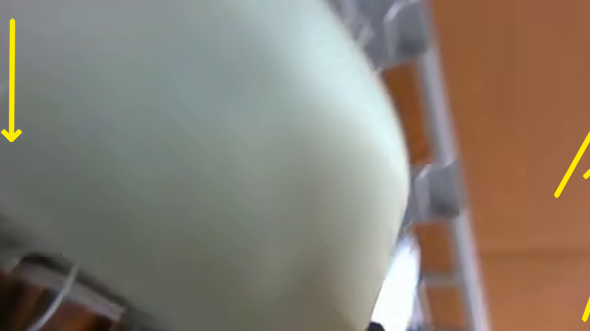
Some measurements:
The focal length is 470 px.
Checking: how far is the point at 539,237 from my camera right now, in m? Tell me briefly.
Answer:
About 0.415 m from the camera.
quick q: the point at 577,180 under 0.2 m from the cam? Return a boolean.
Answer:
False
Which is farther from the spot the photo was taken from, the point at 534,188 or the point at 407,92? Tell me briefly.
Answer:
The point at 534,188, I'd say.
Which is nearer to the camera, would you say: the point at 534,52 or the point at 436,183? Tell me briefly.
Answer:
Going with the point at 436,183.
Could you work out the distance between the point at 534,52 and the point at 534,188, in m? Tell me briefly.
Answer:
Roughly 0.119 m.
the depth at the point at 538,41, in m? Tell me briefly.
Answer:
0.387 m.
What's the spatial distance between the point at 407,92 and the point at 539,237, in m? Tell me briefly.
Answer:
0.235 m
